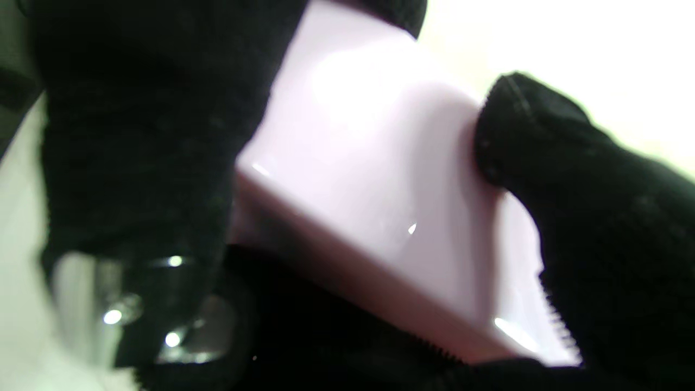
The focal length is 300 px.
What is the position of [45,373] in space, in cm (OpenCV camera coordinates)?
(-15.3, 9.0, 14.7)

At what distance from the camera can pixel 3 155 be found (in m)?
0.13

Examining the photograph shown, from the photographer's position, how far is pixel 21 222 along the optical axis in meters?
0.14

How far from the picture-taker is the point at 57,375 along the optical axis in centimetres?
15.3

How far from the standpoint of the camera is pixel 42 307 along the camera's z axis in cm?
14.6

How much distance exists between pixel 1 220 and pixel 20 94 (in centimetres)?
5.7

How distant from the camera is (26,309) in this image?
139 millimetres

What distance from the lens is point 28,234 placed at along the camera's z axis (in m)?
0.14

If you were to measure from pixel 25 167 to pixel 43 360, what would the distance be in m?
0.10

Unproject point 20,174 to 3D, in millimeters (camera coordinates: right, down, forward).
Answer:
(-152, -10, 136)

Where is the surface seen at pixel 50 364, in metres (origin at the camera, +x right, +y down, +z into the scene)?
(-0.153, 0.087, 0.149)

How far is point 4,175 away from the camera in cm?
13.0

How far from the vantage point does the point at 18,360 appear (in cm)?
13.5

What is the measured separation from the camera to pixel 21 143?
0.446 feet
